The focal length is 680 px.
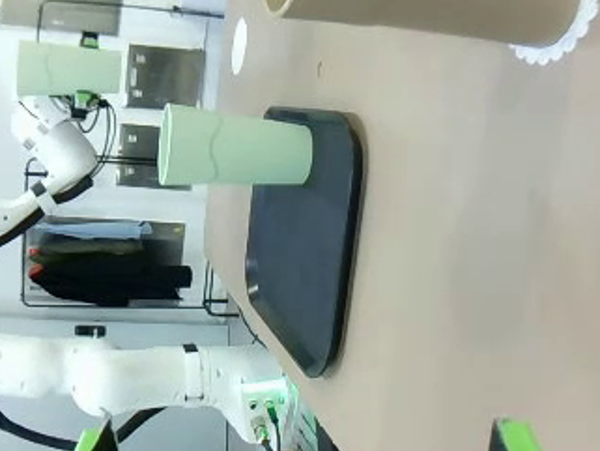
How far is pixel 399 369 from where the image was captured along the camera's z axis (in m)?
0.52

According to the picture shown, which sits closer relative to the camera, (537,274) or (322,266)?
(537,274)

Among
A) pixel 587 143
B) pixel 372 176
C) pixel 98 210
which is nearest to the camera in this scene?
pixel 587 143

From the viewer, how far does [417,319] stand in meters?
0.49

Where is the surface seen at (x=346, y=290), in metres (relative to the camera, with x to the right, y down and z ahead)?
(0.043, 0.060, 0.623)

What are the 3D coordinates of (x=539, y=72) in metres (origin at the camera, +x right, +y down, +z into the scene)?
(0.139, -0.090, 0.371)

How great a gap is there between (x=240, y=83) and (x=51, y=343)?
1.802 ft

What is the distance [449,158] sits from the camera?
0.47m

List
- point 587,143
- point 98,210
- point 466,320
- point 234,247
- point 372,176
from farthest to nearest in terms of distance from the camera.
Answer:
point 98,210 → point 234,247 → point 372,176 → point 466,320 → point 587,143

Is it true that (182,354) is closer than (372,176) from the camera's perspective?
No

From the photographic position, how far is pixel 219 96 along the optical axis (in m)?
1.26

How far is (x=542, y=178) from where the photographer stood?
0.36 meters

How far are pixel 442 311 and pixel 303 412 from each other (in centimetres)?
71.2

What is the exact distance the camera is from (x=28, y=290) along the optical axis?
4.30 meters

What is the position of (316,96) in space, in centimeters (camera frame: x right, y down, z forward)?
(1.9, -14.3, 74.1)

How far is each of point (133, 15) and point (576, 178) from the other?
14.135 feet

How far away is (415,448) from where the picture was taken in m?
0.48

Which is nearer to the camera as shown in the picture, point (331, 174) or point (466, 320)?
point (466, 320)

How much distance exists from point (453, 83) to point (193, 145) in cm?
30.3

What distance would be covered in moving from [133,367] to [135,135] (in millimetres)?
3476

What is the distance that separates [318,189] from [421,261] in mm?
220

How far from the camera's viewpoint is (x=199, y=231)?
181.54 inches

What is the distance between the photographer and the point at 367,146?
60.3cm
